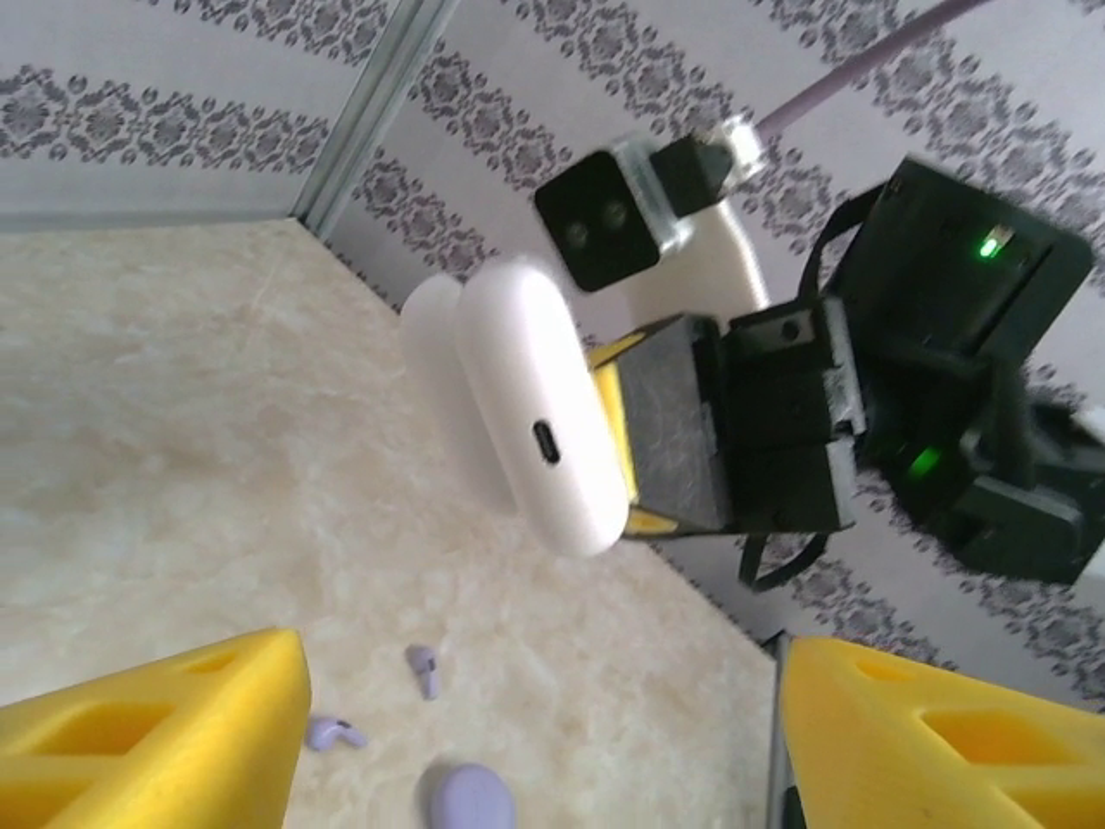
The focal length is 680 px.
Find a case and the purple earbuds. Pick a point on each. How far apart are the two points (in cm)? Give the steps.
Case: at (537, 417), depth ~ 12.3 cm
Purple earbuds: at (423, 667), depth ~ 42.3 cm
Gap across the image ~ 17.1 cm
Depth gap = 42.3 - 12.3 = 30.0 cm
Total distance = sqrt(gap across the image**2 + depth gap**2) = sqrt(17.1**2 + 30.0**2) = 34.5 cm
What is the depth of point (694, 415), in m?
0.18
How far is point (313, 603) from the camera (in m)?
0.41
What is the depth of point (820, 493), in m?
0.18
